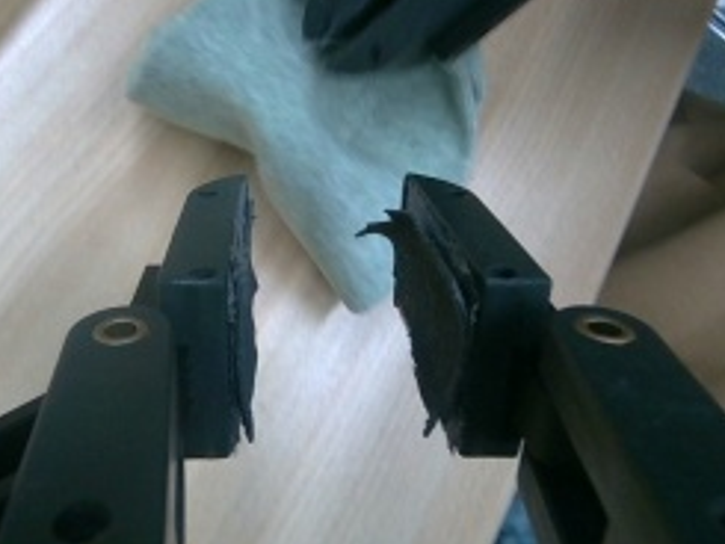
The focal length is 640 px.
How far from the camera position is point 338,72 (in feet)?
0.411

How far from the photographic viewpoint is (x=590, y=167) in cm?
20.8

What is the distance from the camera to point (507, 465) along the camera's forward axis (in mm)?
185

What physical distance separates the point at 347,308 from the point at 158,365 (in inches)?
4.19

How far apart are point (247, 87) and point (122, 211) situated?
2.12 inches

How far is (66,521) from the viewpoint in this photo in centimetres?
5.0

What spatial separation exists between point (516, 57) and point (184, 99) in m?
0.119

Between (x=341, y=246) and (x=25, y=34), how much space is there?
96mm

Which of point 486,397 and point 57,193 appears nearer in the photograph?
point 486,397

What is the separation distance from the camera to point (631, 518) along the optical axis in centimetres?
5.7

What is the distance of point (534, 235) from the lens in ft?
0.646

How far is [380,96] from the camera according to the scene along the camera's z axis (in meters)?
0.134

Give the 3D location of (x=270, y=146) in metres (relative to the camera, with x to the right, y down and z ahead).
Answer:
(-0.018, -0.025, 0.124)

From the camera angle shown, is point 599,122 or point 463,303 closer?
point 463,303

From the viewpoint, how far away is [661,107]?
22.3 cm

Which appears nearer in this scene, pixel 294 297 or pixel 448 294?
pixel 448 294

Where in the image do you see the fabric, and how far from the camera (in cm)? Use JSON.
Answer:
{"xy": [321, 134], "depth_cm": 12.8}

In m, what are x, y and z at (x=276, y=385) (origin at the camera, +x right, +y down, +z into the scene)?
(-0.022, 0.029, 0.162)
